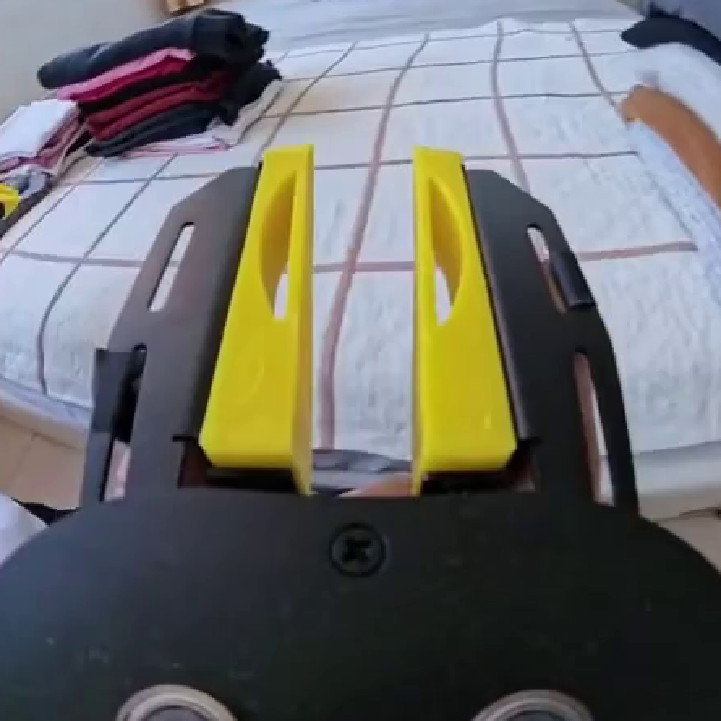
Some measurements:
From the camera, how far is the surface at [713, 538] in centimeters?
88.4 centimetres
quick q: the surface at [384, 55] under 50 centimetres from the cam?
no
Depth reading at the surface at [217, 47] in centimeters?
70.9 centimetres
What depth would a depth sensor at the camera report for the surface at [537, 122] in centimeters?
70.8 centimetres
Estimate depth: the surface at [652, 373]. (in centimeters)
41.5 centimetres
The surface at [122, 72] is how far from the camera in centimeters?
72.9 centimetres
How far back from the lens is the surface at [208, 153] in centimeters?
85.6 centimetres
